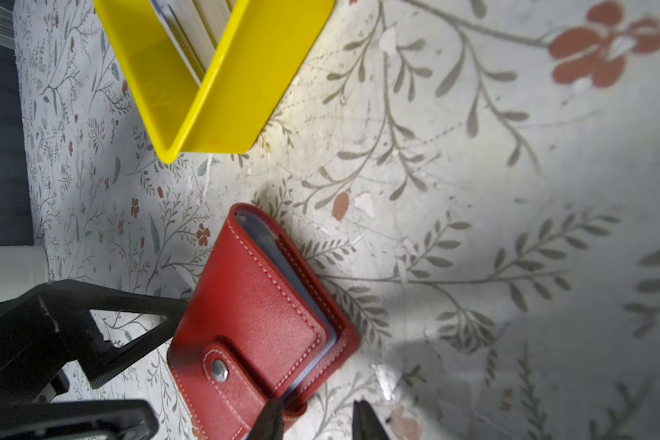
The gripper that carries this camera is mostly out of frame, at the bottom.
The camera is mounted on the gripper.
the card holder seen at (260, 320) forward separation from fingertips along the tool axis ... 26 millimeters
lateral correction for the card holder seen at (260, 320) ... Left
